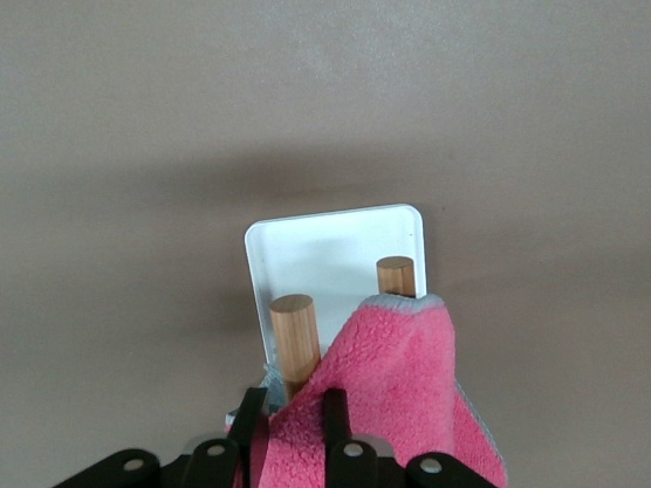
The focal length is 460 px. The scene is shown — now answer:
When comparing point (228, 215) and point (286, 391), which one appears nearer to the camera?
point (286, 391)

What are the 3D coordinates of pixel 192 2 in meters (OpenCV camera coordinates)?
(-0.069, -0.126, 0.235)

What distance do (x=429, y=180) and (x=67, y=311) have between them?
24.0 centimetres

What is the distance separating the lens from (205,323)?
11.43 inches

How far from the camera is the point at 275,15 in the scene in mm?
238

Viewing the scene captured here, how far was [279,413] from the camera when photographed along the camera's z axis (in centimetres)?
15.7

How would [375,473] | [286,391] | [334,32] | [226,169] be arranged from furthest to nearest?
1. [226,169]
2. [334,32]
3. [286,391]
4. [375,473]

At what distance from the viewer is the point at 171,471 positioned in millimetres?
116

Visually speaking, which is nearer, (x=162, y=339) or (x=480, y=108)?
(x=480, y=108)

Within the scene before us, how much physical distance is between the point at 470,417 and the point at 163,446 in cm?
21.6

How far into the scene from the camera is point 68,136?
0.832 feet

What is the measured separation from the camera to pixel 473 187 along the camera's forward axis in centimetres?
26.8

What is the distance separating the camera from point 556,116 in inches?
10.13

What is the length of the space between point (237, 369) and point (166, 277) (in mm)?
77

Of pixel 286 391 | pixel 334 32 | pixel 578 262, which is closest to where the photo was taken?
pixel 286 391

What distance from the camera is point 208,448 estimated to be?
4.61 inches

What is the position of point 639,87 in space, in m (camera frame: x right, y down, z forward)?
(0.177, -0.088, 0.254)

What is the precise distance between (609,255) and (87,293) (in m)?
0.329

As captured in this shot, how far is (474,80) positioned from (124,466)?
241 mm

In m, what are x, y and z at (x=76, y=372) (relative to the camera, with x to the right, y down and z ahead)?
(-0.166, 0.086, 0.299)

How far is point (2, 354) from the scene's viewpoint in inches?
11.55

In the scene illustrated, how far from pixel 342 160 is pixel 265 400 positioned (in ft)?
0.493

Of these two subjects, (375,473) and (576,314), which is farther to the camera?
(576,314)
